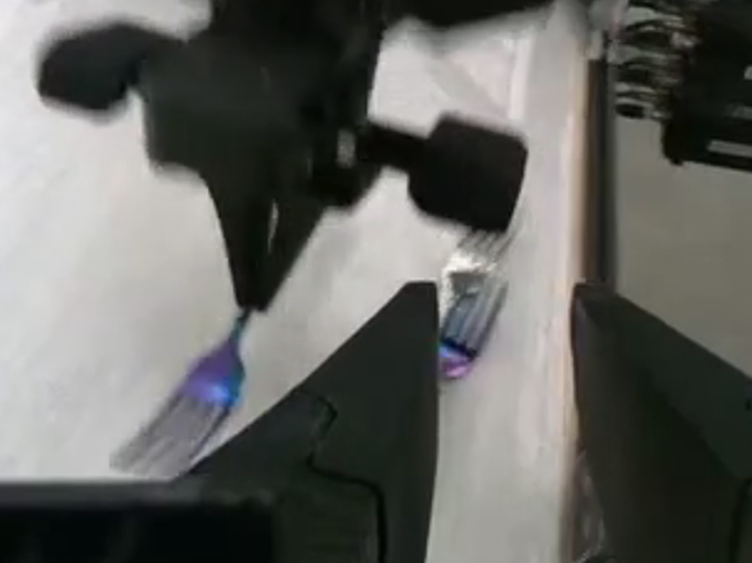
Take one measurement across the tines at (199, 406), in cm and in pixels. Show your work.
Actual size ≈ 2.8 cm
Edge pixels: (176, 387), (222, 425)
Apparent size = sqrt((222 - 176)^2 + (425 - 387)^2) = 60 px
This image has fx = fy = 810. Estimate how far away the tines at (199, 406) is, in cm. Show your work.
Distance from the camera = focal length * actual size / apparent size = 810 * 2.8 / 60 = 37.8 cm
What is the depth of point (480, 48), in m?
0.544
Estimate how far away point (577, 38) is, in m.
0.562
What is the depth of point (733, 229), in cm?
157.4
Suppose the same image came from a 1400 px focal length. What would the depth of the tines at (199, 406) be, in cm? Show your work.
Distance from the camera = focal length * actual size / apparent size = 1400 * 2.8 / 60 = 65.3 cm
